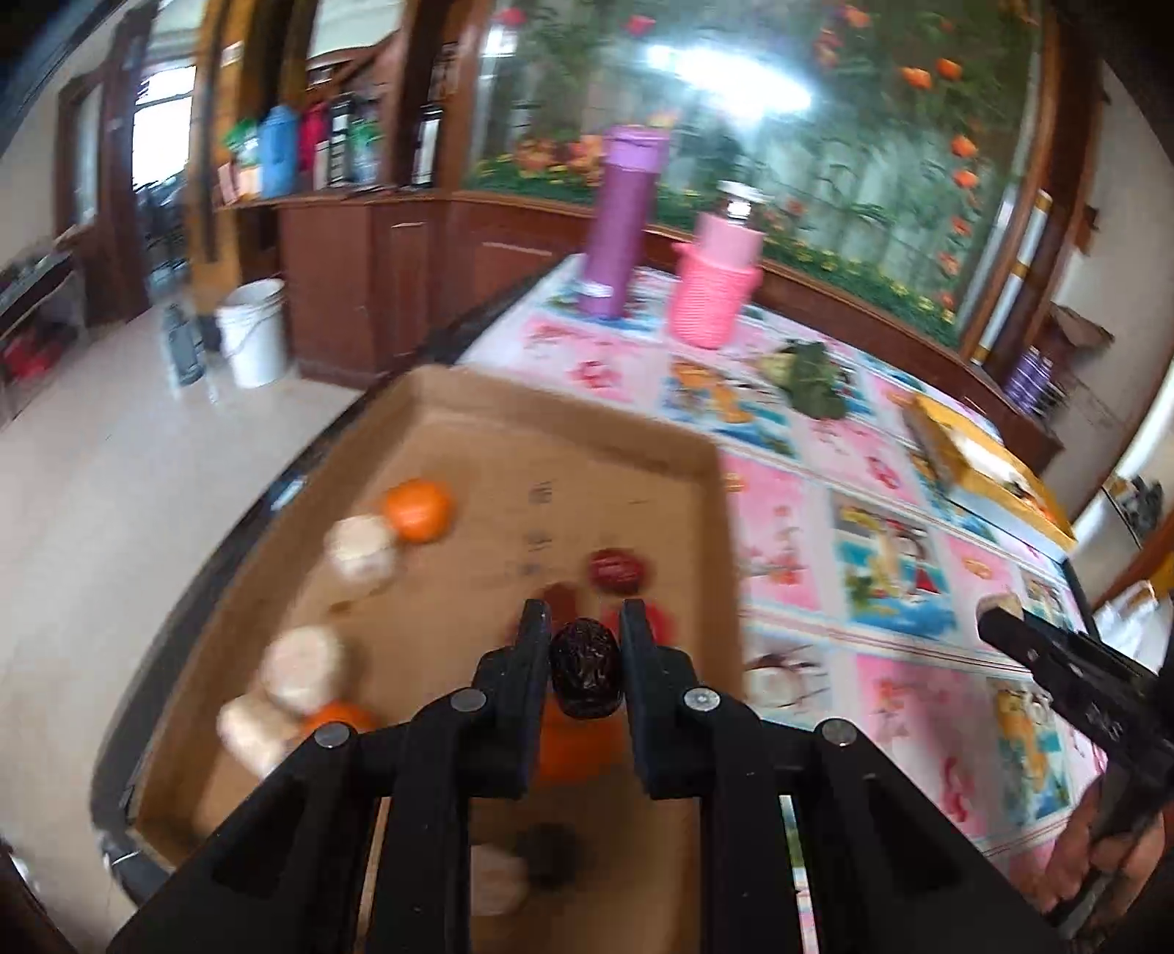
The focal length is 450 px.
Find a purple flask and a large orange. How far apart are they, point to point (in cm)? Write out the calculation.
Purple flask: at (637, 153), depth ≈ 34.5 cm
Large orange: at (417, 508), depth ≈ 20.6 cm
Offset across the image ≈ 36.2 cm
Depth offset = 34.5 - 20.6 = 13.9 cm
Distance = √(offset across the image² + depth offset²) = √(36.2² + 13.9²) = 38.8 cm
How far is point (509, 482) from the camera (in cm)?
26.2
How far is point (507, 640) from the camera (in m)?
0.190
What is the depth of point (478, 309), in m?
0.451
